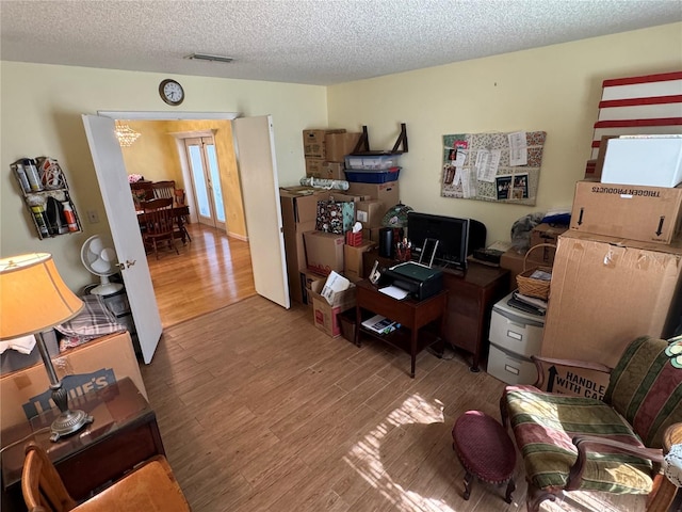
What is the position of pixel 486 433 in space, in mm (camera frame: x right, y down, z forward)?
(772, 942, 1829)

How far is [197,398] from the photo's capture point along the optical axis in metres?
2.49

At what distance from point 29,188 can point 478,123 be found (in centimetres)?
354

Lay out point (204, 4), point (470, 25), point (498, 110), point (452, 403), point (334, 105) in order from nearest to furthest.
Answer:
point (204, 4), point (470, 25), point (452, 403), point (498, 110), point (334, 105)

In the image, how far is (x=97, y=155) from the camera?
2404mm

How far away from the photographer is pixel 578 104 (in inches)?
96.2

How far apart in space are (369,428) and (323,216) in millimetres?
2120

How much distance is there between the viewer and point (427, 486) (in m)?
1.79

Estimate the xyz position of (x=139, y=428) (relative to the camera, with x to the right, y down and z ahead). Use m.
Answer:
(-0.90, 0.77, 1.53)

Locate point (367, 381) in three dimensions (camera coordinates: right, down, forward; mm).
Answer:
(196, 941, 2588)

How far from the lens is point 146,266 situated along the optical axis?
3.21 meters

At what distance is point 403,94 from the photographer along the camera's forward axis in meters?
3.43

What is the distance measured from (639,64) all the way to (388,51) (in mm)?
1611

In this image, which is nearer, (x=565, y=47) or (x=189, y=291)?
(x=565, y=47)

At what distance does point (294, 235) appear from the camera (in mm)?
3652

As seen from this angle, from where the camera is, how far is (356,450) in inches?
79.4

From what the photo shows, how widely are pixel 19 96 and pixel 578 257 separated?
3821 mm

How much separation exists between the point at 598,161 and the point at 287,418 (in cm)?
259

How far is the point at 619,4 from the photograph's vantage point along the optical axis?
171cm

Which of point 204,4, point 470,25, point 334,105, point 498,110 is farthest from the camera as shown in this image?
point 334,105

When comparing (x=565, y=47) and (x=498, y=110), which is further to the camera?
(x=498, y=110)

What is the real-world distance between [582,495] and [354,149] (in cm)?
337
